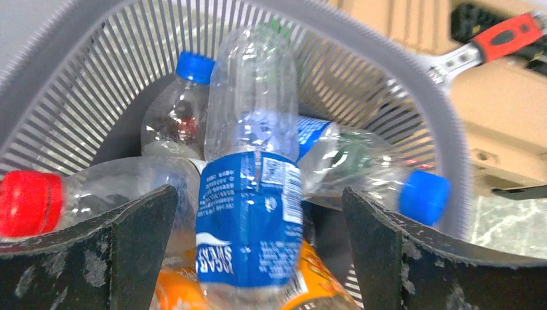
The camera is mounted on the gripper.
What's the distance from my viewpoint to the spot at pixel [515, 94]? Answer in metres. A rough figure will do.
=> 0.33 metres
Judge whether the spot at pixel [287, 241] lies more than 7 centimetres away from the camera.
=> yes
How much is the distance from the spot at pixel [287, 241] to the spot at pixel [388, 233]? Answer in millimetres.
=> 67 millimetres
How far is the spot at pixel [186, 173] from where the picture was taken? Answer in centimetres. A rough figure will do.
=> 18 centimetres
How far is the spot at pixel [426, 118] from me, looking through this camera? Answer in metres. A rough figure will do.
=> 0.20 metres
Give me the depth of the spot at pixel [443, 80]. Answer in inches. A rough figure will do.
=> 11 inches
